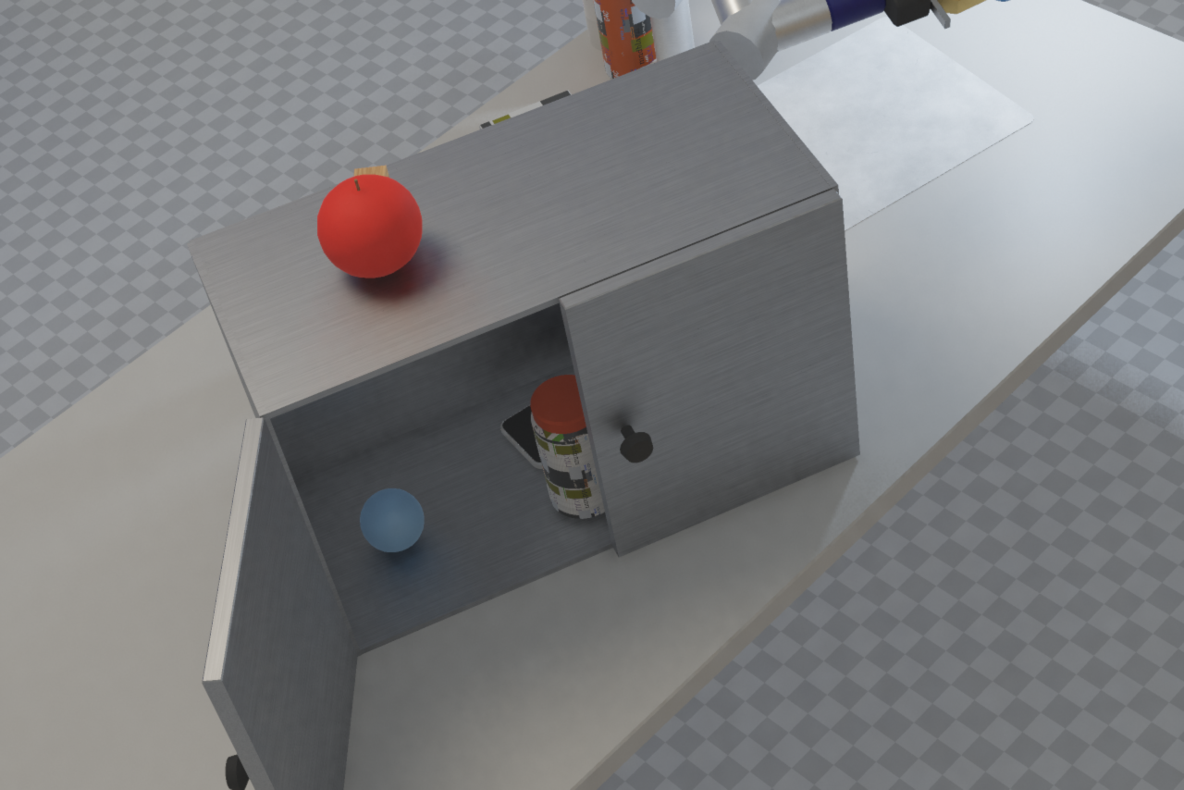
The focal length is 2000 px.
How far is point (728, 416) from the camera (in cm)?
168.5
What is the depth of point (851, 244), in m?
1.979
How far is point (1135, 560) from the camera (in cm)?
241.5
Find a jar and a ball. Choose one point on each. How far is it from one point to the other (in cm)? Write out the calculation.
Jar: at (565, 448), depth ≈ 170.5 cm
Ball: at (391, 520), depth ≈ 174.7 cm
Gap in the image plane ≈ 16.5 cm
Depth gap = 174.7 − 170.5 = 4.2 cm
Total distance = √(gap in the image plane² + depth gap²) = √(16.5² + 4.2²) = 17.0 cm
